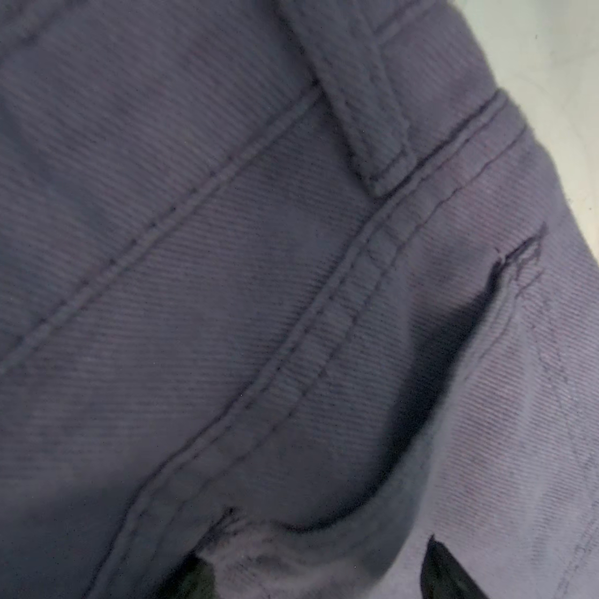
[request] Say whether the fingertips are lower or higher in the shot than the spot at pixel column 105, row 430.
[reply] lower
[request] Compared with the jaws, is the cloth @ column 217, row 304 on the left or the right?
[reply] left
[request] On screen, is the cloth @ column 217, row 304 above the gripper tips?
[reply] yes
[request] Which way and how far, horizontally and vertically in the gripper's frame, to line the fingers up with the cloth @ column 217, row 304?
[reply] left by 2.3 cm / up by 5.8 cm
